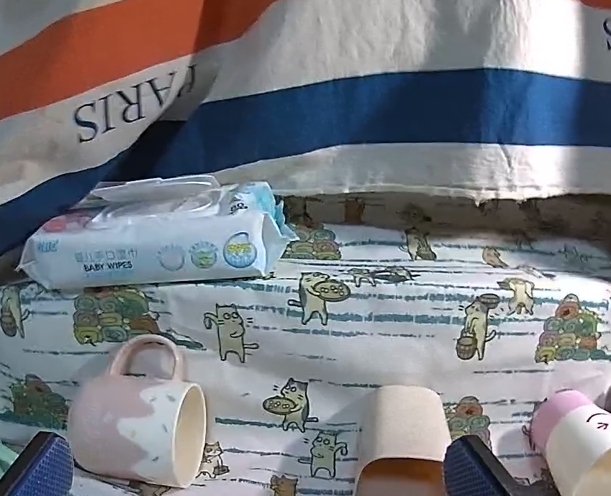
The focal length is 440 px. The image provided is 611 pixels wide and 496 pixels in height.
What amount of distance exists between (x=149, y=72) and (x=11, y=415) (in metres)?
0.359

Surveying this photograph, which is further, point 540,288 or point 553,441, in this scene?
point 540,288

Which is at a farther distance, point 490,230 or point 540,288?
point 490,230

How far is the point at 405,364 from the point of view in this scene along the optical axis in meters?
0.342

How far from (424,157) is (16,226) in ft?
1.144

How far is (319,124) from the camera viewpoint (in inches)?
14.74

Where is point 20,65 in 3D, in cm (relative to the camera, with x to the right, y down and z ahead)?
(-20.9, -14.9, 26.6)

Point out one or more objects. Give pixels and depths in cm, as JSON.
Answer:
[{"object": "beige tumbler", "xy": [399, 461], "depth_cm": 25.5}, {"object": "pink-and-white mug", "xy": [142, 412], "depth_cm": 27.4}, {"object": "hanging striped cloth", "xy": [291, 42], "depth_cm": 33.1}]

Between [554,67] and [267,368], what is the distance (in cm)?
36.4

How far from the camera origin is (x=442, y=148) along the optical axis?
1.169 ft

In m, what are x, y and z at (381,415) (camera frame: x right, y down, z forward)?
(0.057, 0.120, 0.302)

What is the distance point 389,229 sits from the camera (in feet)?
1.428

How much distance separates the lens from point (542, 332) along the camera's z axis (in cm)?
33.8

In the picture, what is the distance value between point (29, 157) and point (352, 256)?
0.293 metres

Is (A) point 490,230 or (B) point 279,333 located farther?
(A) point 490,230

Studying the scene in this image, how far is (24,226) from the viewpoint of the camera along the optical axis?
315mm

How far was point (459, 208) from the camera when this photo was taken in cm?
48.0

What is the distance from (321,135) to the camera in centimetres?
38.2
